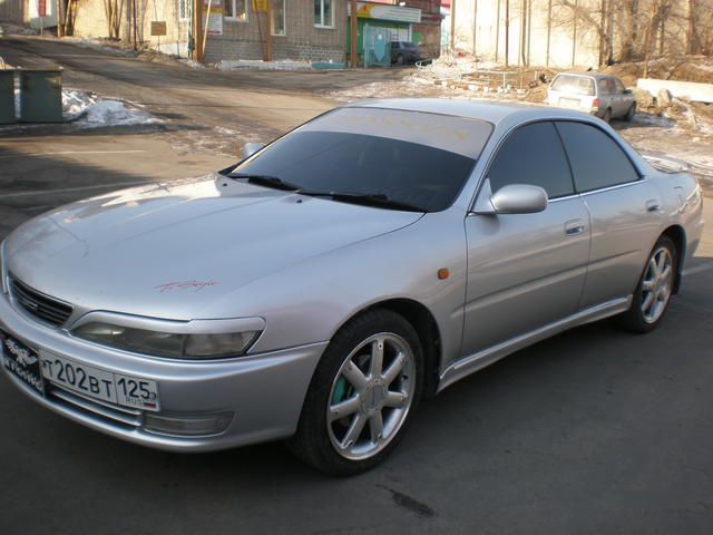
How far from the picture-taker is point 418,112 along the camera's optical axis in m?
4.68

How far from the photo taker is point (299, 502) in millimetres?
3193

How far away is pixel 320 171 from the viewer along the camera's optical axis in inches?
170

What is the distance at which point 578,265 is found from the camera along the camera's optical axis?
15.0 feet

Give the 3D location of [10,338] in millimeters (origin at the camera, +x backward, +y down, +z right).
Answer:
(-3391, 295, -1443)

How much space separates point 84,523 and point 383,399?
1.28 metres

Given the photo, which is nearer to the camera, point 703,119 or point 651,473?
point 651,473

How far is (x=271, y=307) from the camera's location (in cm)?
299

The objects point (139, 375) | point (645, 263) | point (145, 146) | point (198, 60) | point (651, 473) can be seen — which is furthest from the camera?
point (198, 60)

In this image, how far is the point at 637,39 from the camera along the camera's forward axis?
35125 mm

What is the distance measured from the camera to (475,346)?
399cm

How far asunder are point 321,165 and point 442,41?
137 ft

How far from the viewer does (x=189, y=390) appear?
2.87 m

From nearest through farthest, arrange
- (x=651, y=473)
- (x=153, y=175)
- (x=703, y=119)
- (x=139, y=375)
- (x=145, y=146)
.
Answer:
(x=139, y=375)
(x=651, y=473)
(x=153, y=175)
(x=145, y=146)
(x=703, y=119)

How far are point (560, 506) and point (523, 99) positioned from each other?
2539 cm

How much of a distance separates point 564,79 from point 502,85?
8.11 meters

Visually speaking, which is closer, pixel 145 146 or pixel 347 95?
pixel 145 146

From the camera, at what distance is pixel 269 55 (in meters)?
38.6

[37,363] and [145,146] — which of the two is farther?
[145,146]

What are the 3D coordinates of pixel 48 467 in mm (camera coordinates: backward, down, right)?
(-3357, 826, -1272)

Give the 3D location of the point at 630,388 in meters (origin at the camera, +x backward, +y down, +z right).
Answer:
(-4.59, 0.68, 1.55)

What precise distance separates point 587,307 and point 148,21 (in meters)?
37.0

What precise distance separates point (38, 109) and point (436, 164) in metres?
14.2
